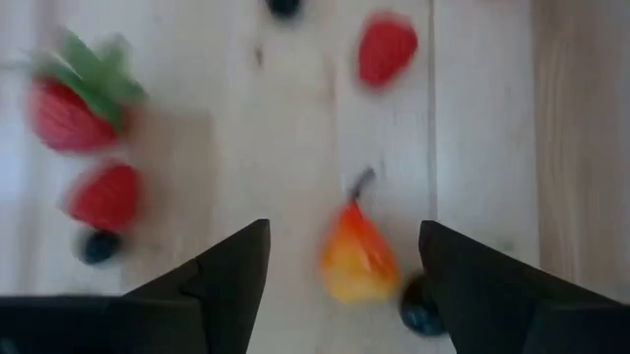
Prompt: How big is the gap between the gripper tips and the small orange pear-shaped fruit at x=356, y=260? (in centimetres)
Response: approx 1.2 centimetres

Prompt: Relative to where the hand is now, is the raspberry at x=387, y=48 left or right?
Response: Confirmed: right.

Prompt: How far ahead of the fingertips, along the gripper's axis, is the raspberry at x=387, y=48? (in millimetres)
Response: Approximately 44 millimetres.

